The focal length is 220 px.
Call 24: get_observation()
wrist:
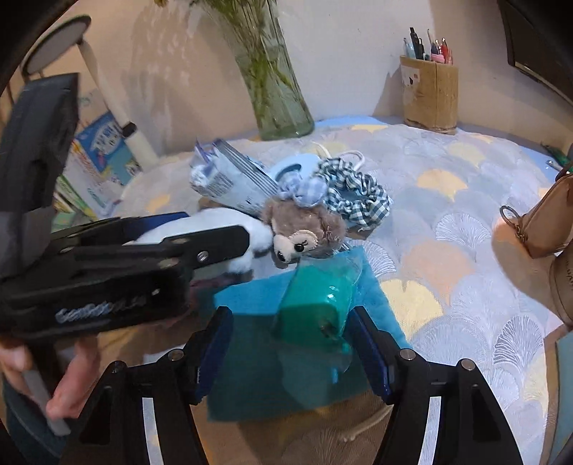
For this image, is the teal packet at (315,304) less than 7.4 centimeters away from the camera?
Nope.
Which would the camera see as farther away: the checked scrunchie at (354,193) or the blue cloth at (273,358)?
Between the blue cloth at (273,358) and the checked scrunchie at (354,193), the one that lies farther from the camera is the checked scrunchie.
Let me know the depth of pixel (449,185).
The estimated depth of pixel (449,185) from the camera is 17.3 centimeters.
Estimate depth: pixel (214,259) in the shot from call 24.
The photo places pixel (214,259) in the shot from call 24 at a depth of 10.8 centimeters.
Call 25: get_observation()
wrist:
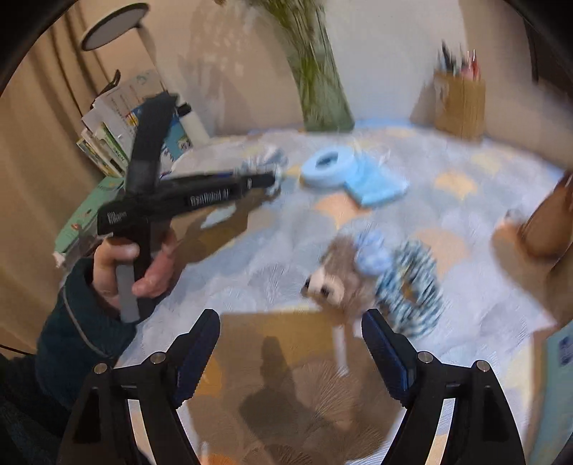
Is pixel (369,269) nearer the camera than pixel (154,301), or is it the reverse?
From the camera's viewpoint, the closer of pixel (369,269) and pixel (154,301) is pixel (369,269).
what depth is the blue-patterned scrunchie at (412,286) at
The blue-patterned scrunchie at (412,286) lies at roughly 14.3 centimeters from the camera.
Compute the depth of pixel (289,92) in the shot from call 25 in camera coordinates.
The camera is separated from pixel (289,92) in the shot from call 25 by 37.3 centimeters.
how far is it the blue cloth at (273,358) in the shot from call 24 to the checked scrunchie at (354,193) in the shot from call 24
distance from the blue cloth at (273,358) in the shot from call 24 to the checked scrunchie at (354,193) in the shot from call 24 is roughly 12.6 centimeters
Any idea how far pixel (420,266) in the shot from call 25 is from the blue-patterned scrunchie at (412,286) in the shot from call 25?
The blue-patterned scrunchie at (412,286) in the shot from call 25 lies at a distance from pixel (420,266) in the shot from call 25 of about 1.7 centimeters.
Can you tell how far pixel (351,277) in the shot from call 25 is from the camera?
The range from the camera to pixel (351,277) in the shot from call 25 is 14.9 centimeters.
